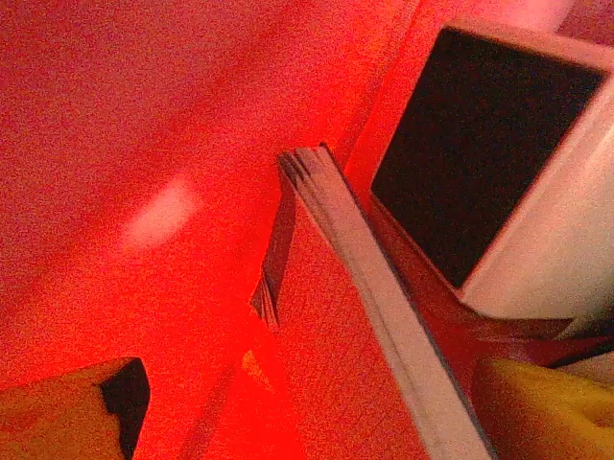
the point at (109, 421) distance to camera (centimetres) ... 8
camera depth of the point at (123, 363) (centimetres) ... 9
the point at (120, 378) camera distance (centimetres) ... 8
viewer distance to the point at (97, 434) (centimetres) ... 7
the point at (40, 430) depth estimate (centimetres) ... 6
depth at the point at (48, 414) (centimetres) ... 7
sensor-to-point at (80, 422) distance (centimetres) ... 7
